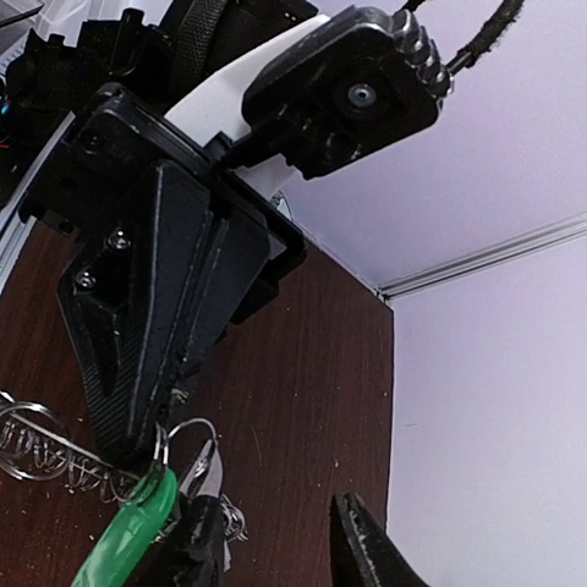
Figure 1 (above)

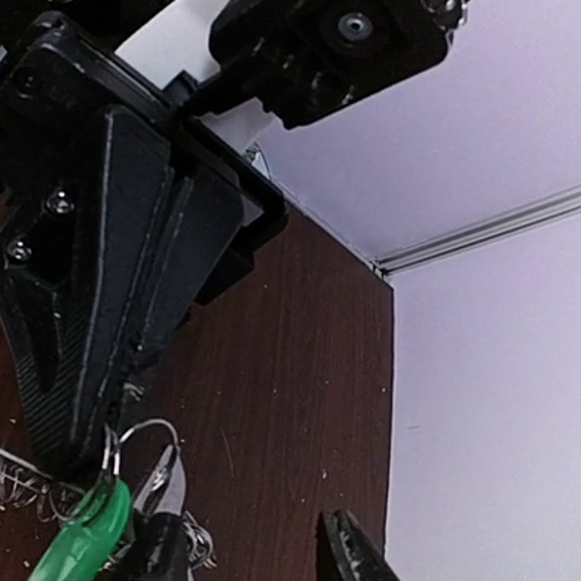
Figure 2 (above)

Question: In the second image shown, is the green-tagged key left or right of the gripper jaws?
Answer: Left.

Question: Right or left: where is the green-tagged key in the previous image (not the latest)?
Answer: Left.

